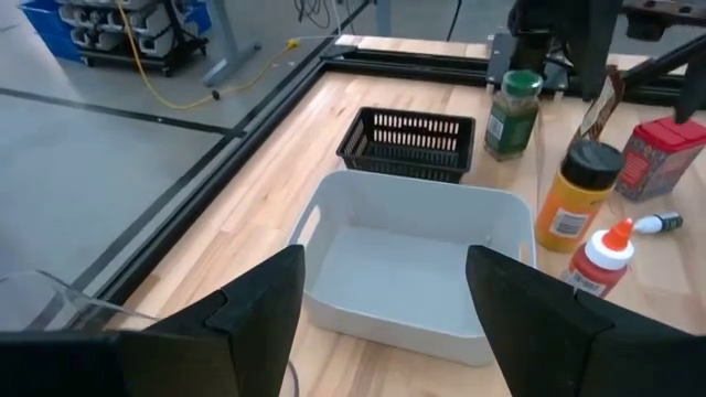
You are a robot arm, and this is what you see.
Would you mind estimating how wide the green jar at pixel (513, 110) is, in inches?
2.1 inches
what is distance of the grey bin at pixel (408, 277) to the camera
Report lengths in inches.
14.2 inches
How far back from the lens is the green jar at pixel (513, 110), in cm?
43.0 centimeters
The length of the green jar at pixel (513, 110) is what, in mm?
112 millimeters
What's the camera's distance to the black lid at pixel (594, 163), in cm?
29.8 centimeters
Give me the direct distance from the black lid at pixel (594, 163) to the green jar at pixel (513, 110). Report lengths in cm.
15.4 centimeters
